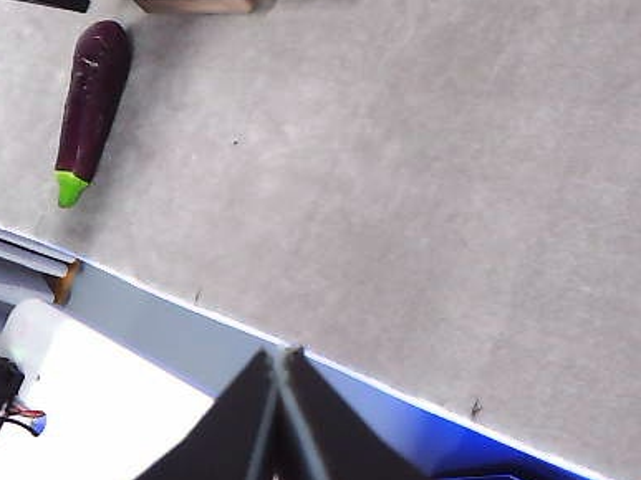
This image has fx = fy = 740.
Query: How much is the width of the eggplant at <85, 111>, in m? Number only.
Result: 0.043
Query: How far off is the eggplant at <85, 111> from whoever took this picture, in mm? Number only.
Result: 640
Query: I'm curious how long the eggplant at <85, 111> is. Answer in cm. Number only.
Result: 16.2
